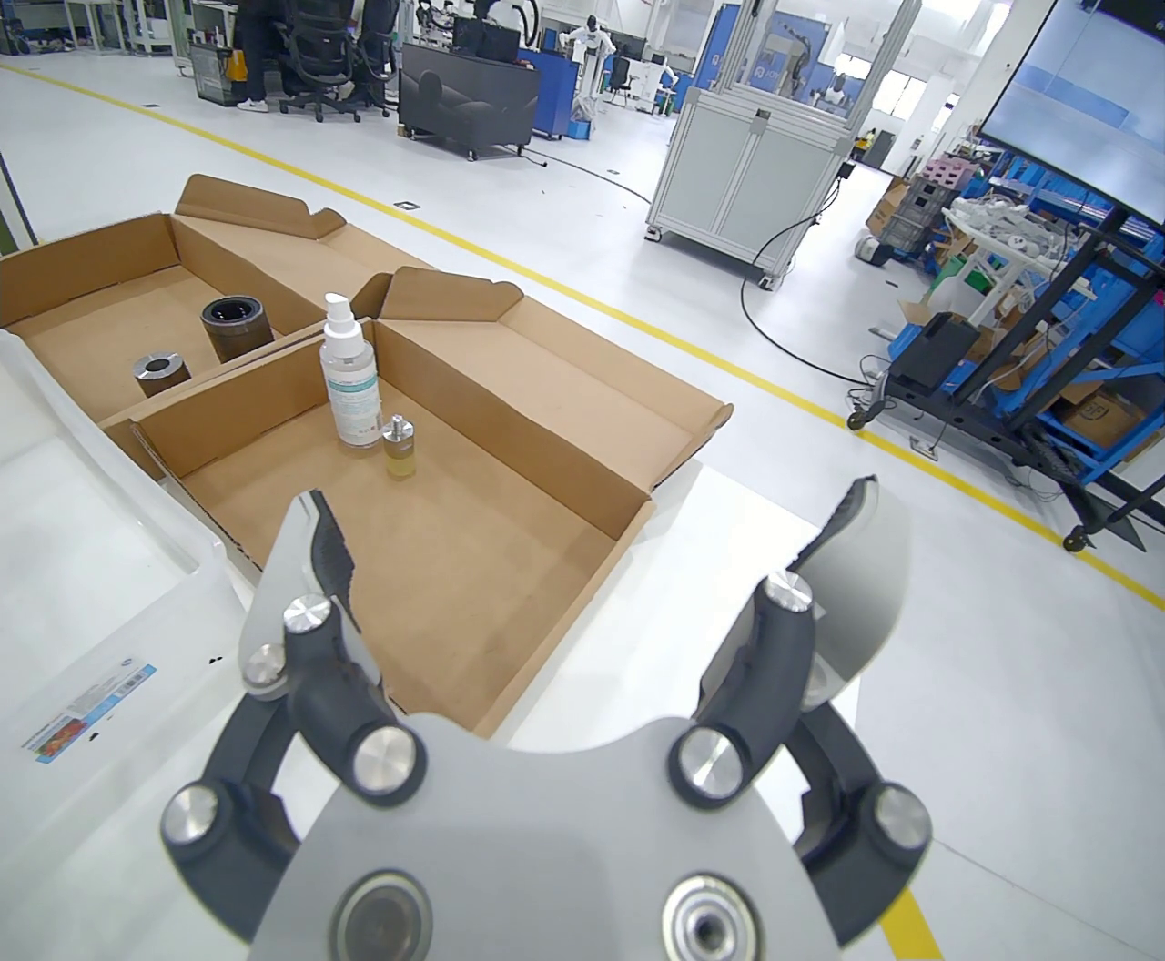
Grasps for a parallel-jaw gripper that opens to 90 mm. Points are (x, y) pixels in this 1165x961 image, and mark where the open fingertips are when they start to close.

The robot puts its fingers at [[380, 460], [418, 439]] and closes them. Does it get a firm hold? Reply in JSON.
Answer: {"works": true}

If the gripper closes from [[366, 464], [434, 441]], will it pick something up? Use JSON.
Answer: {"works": true}

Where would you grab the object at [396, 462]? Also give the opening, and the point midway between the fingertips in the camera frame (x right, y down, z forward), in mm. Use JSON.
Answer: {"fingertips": [[381, 463], [420, 437]], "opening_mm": 43, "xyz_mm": [-142, -13, 372]}

